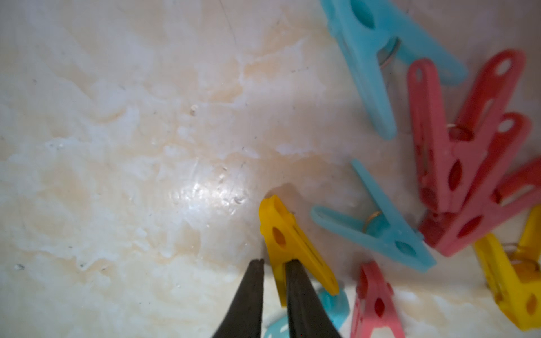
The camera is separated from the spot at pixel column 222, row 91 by 8.3 centimetres.
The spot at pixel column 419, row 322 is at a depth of 10.6 centimetres.
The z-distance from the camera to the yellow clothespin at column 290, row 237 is 8.7 centimetres.
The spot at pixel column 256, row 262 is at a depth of 9.0 centimetres.
